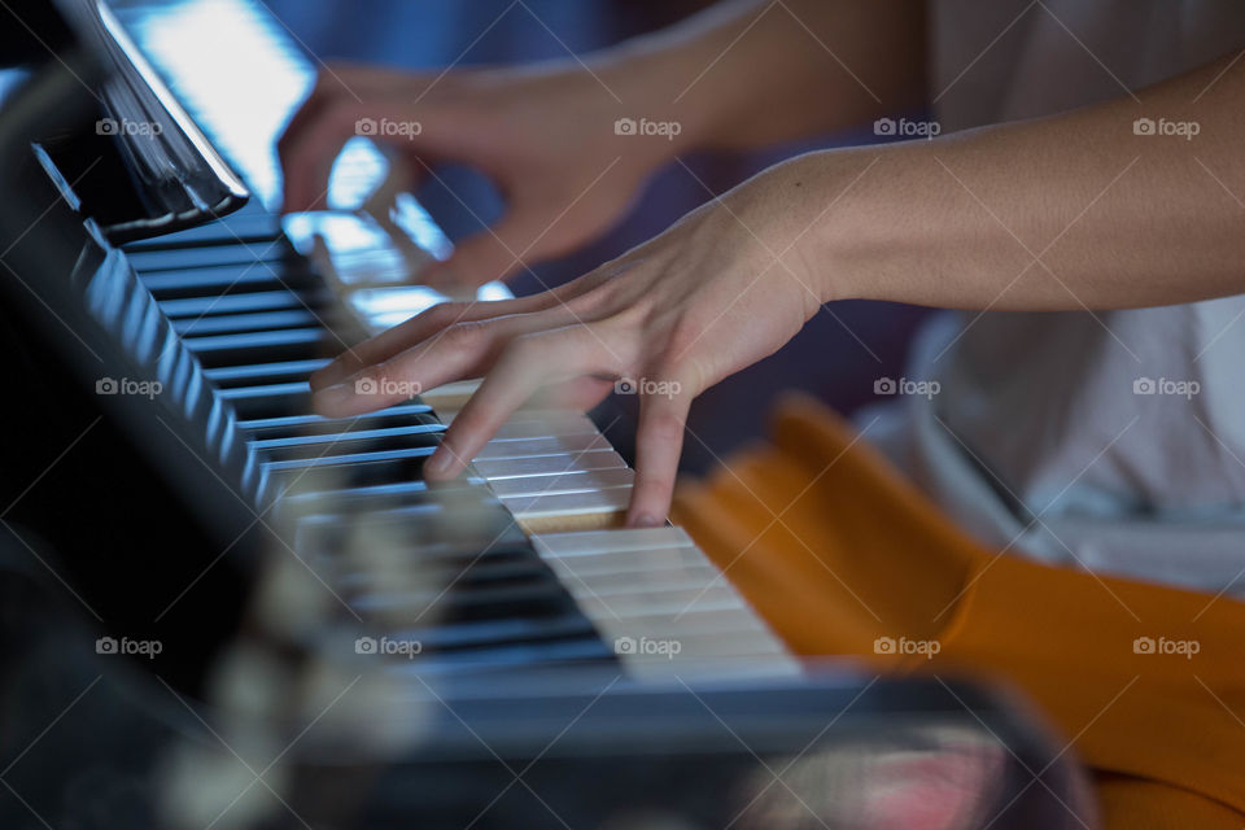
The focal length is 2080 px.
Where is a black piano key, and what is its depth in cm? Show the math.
Pixel: (506, 658)
Opposite edges: (392, 665), (610, 650)
Size in pixels = sqrt((610 - 392)^2 + (665 - 650)^2) = 219 px
Real size ≈ 7.5 cm
Depth = focal length * real size / size in pixels = 2080 * 7.5 / 219 = 71.2 cm
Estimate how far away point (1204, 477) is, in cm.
103.1
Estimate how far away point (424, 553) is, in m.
0.775
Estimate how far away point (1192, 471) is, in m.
1.034
